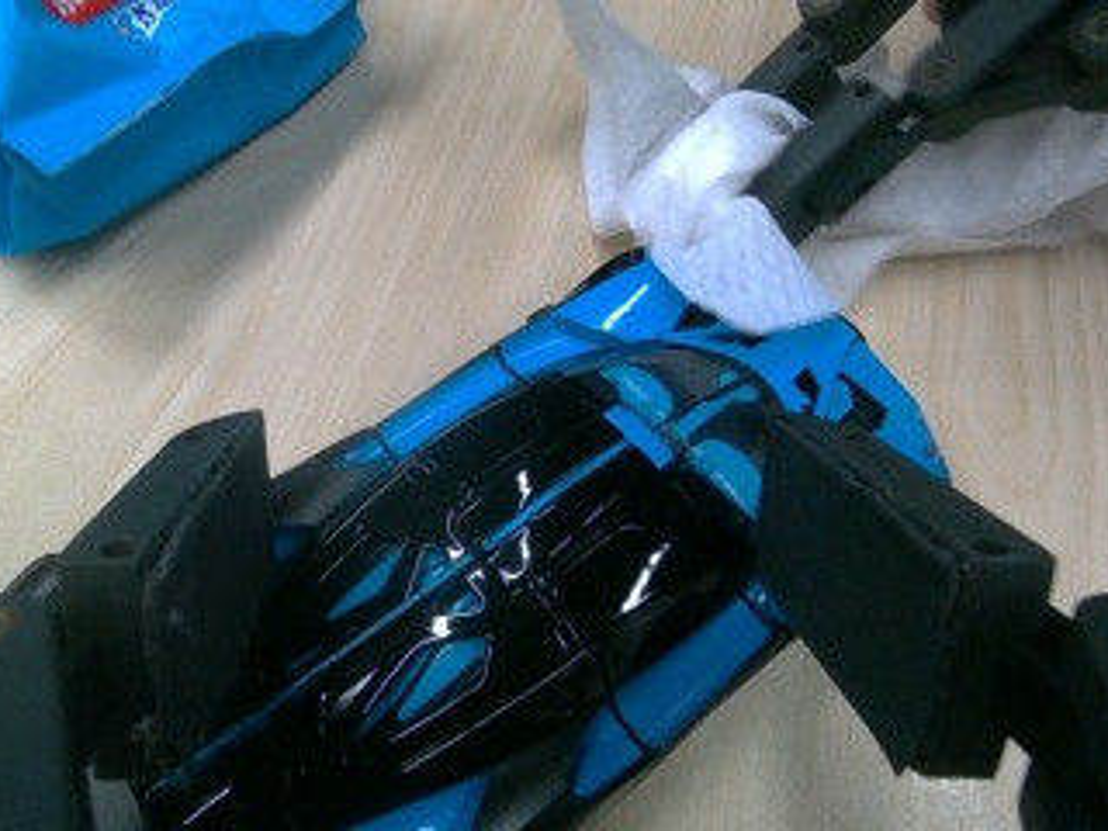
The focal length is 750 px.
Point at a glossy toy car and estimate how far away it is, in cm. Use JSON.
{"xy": [521, 614], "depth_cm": 8.4}
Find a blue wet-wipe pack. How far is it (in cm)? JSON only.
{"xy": [46, 109], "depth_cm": 13.3}
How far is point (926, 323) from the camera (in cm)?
16.7
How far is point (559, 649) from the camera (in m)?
0.083
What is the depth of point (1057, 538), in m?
0.140
